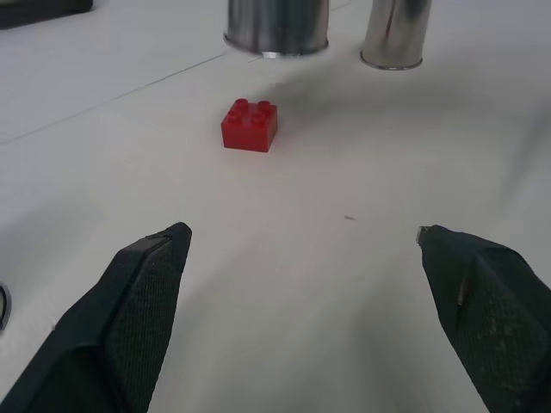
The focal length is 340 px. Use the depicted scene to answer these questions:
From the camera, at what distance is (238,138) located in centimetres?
21.5

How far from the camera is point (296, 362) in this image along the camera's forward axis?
0.12 meters

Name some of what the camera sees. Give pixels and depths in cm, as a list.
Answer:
- studded red block [250,124]: 21.2 cm

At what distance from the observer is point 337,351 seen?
12.2 cm

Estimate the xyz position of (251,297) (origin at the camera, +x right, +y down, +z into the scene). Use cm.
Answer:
(-1.0, 3.6, 13.7)

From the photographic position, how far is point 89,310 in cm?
6.1

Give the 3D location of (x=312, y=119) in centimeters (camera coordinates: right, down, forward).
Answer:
(2.6, -6.4, 24.1)

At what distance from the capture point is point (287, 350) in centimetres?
12.3

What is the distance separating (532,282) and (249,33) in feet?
0.57

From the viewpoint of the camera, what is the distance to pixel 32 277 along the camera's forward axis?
0.494ft

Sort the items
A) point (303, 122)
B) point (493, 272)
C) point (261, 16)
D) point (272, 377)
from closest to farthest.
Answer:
point (493, 272) < point (272, 377) < point (261, 16) < point (303, 122)

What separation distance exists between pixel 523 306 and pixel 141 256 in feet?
0.25

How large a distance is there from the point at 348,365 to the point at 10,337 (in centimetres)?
13.1

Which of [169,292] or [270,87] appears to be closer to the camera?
[169,292]

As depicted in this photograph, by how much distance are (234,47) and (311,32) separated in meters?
0.04

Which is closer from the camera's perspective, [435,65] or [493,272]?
[493,272]

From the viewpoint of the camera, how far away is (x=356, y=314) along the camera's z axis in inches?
5.19

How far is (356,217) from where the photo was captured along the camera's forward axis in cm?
17.3
